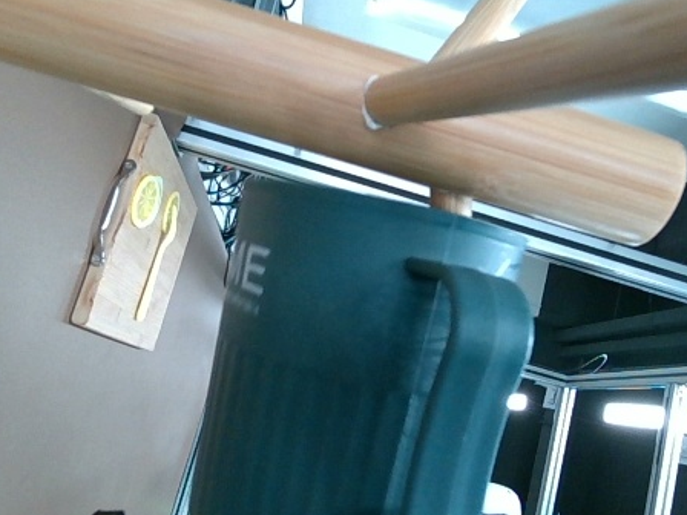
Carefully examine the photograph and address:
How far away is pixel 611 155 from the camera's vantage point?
0.404 feet

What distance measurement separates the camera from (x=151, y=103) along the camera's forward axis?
12.7 centimetres

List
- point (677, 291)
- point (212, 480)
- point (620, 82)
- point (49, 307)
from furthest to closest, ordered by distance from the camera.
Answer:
point (677, 291)
point (49, 307)
point (212, 480)
point (620, 82)

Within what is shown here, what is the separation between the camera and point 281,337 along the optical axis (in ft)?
0.408

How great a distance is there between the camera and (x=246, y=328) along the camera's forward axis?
0.130 meters

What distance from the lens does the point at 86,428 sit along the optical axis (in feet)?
2.385

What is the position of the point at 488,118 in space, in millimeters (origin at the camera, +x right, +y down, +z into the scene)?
(29, -27, 121)

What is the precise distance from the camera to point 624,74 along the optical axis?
61mm

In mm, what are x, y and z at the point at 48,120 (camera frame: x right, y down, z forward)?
(-223, -103, 454)

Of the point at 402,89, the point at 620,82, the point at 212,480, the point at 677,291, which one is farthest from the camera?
the point at 677,291

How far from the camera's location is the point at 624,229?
12.8cm

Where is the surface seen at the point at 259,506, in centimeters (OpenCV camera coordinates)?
(-1.9, 5.5, 12.8)

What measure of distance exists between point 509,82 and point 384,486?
85 mm

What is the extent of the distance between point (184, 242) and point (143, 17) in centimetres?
85.5

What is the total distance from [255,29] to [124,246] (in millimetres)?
584

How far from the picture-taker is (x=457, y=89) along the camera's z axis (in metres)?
0.090

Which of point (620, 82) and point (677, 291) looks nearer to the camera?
point (620, 82)

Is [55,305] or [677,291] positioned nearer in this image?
[55,305]

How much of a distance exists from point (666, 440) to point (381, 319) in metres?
1.501

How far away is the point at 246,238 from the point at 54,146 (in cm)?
40.6

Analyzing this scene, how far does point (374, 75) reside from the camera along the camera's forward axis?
4.67 inches

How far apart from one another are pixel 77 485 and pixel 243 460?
2.443 feet

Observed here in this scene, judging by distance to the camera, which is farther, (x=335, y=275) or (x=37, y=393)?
(x=37, y=393)
